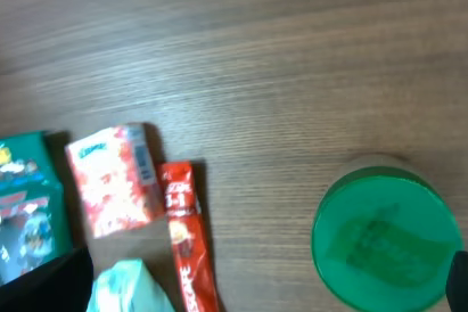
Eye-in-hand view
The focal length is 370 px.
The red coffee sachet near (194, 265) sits 0.19 m from the gripper's fingertips.
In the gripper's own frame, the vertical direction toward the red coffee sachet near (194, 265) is down.
